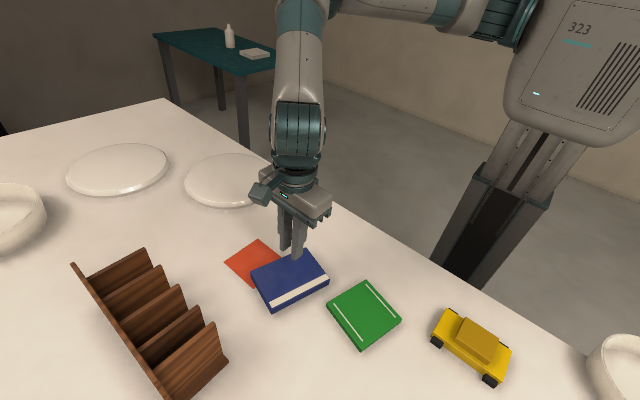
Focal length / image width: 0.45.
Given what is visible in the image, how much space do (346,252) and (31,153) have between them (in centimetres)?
97.5

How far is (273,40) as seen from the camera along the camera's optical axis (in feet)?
12.480

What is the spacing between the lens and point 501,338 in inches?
23.54

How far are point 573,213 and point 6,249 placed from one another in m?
3.347

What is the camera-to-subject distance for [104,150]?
90.2 centimetres

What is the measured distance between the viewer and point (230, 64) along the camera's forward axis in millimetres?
2067

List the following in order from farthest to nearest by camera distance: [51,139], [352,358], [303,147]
[51,139]
[352,358]
[303,147]

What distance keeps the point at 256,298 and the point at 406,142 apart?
9.383ft

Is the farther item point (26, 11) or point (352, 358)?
point (26, 11)

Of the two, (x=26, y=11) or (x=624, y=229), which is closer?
(x=26, y=11)

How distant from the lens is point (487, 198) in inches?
40.84

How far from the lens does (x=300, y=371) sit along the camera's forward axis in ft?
1.685

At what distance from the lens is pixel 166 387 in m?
0.425

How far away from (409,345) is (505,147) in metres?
0.707

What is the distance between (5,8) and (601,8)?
10.260 ft

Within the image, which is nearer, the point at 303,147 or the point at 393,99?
the point at 303,147

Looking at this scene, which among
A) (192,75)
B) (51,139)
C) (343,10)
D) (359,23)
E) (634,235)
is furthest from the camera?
(359,23)

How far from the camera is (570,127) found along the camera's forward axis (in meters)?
0.656

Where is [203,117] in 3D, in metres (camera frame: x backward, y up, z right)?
(-3.102, 0.857, -1.210)

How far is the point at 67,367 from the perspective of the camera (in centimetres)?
48.2

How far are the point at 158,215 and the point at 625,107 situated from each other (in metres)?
1.048

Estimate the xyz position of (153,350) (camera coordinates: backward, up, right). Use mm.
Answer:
(-426, -215, -237)

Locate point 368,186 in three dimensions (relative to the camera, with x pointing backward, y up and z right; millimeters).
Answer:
(-2487, 112, 404)
